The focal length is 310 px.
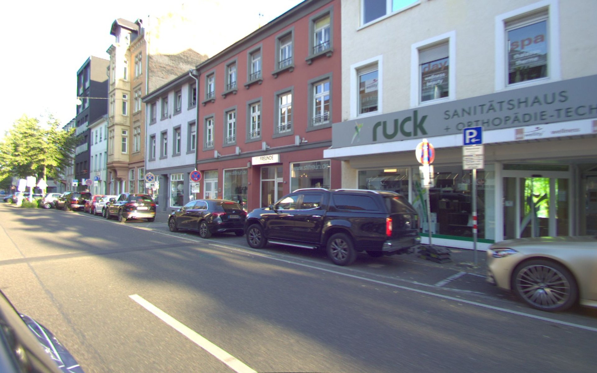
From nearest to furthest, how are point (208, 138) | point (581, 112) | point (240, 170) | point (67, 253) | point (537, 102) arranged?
1. point (581, 112)
2. point (537, 102)
3. point (67, 253)
4. point (240, 170)
5. point (208, 138)

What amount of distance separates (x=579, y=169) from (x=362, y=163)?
23.4ft

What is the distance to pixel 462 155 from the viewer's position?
345 inches

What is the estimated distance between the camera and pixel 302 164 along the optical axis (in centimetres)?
1509

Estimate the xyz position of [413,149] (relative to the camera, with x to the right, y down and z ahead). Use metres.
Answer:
(3.62, -1.05, 9.41)

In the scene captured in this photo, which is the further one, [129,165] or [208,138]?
[129,165]

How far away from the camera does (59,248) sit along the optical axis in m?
8.36

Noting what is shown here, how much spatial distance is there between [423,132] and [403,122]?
2.37 ft

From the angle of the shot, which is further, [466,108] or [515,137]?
[466,108]

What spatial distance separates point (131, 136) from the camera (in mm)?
30280

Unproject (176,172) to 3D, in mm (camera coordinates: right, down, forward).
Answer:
(-8730, -906, 23023)

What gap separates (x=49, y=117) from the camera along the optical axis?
34770 millimetres

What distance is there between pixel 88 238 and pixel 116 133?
2305cm

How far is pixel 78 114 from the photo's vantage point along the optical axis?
4778cm

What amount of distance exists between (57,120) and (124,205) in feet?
87.6

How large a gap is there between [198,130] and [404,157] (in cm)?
1491

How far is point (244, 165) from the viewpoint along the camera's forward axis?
16917 mm

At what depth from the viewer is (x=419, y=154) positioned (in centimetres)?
965

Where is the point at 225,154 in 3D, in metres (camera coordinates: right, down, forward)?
(-4.04, -1.79, 18.33)

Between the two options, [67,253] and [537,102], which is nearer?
[537,102]

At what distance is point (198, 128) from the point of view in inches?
817

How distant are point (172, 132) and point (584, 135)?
23224mm

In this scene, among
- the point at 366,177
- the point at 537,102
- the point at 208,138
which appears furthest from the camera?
the point at 208,138
